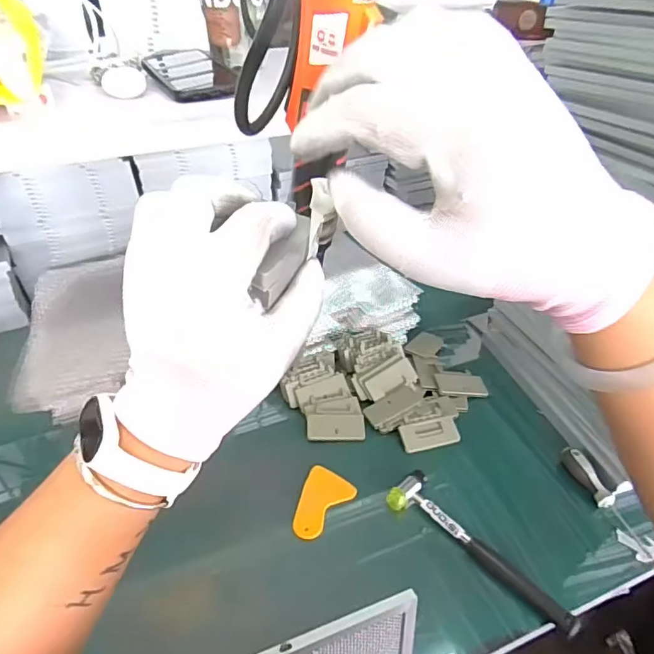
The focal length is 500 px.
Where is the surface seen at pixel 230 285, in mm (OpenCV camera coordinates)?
(-48, -20, 248)

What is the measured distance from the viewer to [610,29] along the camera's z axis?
519 mm

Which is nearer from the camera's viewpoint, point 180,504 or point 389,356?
point 180,504

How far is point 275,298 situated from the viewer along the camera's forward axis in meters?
0.272

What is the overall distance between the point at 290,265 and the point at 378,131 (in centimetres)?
10.9

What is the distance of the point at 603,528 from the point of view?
677mm

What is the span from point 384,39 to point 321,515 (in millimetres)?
579

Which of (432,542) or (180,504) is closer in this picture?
(432,542)

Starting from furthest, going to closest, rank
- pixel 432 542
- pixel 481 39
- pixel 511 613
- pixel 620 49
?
pixel 432 542 → pixel 511 613 → pixel 620 49 → pixel 481 39

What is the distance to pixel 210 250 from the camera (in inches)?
9.74

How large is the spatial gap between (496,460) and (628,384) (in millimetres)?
744

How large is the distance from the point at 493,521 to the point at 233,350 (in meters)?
0.849

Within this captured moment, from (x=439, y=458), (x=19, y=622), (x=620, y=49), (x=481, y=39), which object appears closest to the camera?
(x=481, y=39)

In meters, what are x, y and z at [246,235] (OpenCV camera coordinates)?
(-0.038, -0.044, 0.239)

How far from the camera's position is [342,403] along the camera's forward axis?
30.95 inches

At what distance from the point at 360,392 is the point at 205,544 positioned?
0.317 m

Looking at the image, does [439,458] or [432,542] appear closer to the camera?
[432,542]

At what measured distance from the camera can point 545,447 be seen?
31.12 inches

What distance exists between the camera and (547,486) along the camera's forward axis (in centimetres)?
79.9

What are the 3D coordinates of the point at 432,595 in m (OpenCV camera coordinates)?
(0.130, 0.331, 0.622)

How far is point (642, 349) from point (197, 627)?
0.661 meters

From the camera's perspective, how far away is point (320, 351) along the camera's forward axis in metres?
0.842

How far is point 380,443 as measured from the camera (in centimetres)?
74.9
